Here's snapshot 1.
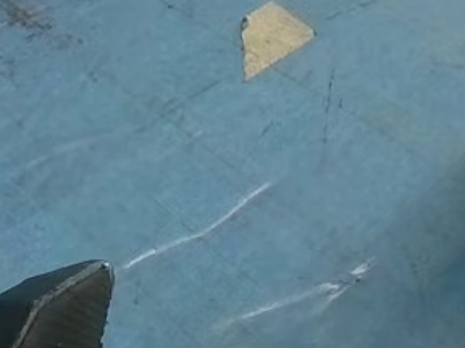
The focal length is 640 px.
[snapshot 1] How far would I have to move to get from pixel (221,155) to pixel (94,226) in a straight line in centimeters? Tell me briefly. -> Around 3.7 cm, point to point.
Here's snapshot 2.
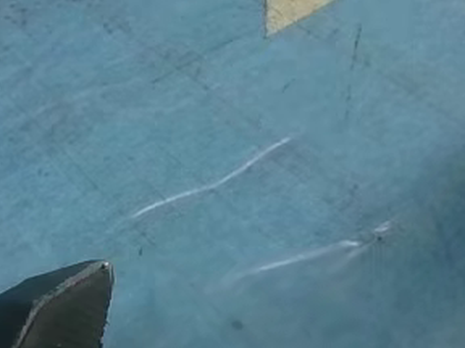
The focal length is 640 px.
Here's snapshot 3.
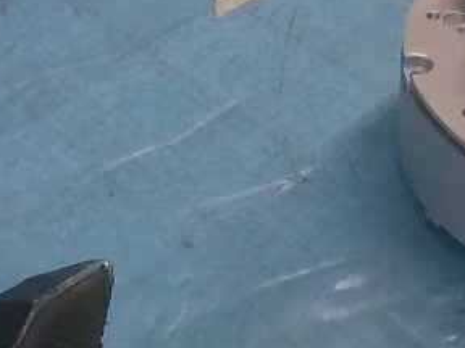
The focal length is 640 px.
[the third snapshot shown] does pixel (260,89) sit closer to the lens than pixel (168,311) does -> No
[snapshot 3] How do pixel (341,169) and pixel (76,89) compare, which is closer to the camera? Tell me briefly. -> Pixel (341,169), it seems.
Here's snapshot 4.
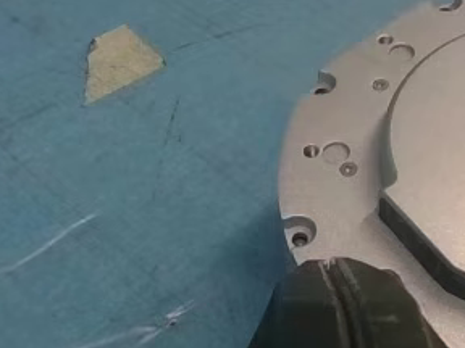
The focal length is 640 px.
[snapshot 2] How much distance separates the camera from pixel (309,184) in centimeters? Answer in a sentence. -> The depth is 13.7 cm.
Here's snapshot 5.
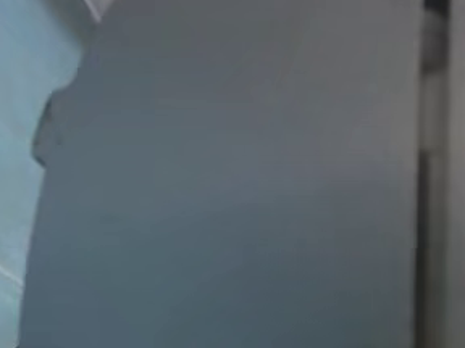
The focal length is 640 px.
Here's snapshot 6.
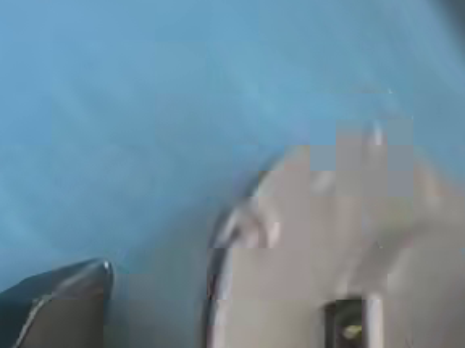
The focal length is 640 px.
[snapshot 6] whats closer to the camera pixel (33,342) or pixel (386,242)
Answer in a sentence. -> Pixel (33,342) is nearer.
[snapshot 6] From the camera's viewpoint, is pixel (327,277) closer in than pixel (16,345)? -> No
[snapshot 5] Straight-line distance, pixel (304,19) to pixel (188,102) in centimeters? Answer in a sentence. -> It's about 1.4 cm.
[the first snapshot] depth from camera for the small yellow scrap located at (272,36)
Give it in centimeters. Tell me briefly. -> 19.8 cm from the camera.
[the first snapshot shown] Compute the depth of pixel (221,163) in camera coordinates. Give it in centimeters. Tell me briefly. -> 16.3 cm, roughly.
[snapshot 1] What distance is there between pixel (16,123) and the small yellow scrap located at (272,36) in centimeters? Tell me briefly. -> Best guess: 7.9 cm.
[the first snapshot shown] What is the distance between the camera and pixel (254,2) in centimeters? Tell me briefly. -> 21.1 cm.
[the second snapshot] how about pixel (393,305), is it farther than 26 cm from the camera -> No
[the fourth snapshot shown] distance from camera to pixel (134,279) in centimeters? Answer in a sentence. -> It's about 13.6 cm away.
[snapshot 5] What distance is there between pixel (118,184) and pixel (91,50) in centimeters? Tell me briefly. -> Roughly 1.6 cm.
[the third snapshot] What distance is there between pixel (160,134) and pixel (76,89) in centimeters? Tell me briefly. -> Close to 3.3 cm.
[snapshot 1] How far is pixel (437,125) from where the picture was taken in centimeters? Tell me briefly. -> 16.4 cm.
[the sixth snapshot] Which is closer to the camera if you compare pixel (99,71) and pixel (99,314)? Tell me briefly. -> Pixel (99,314).
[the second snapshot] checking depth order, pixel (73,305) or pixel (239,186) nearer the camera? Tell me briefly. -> Pixel (73,305).
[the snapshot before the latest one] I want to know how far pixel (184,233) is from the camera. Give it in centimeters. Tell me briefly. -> Looks like 5.6 cm.
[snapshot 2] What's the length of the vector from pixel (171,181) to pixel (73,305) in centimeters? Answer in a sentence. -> It comes to 5.6 cm.
